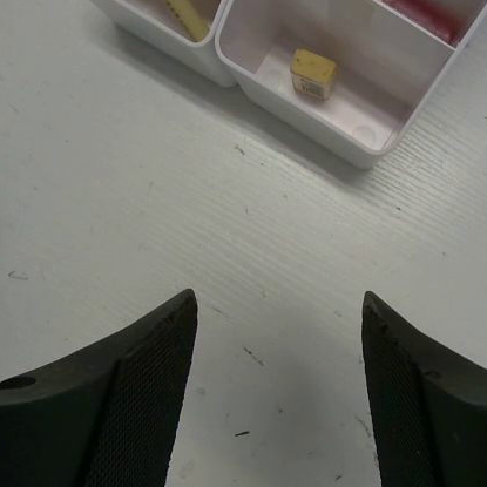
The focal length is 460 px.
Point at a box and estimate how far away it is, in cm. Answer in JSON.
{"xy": [282, 7], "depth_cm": 23.3}
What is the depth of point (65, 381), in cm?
7.6
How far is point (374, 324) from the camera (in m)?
0.121
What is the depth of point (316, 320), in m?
0.280
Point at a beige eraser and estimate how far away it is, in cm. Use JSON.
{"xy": [313, 72], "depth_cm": 23.5}
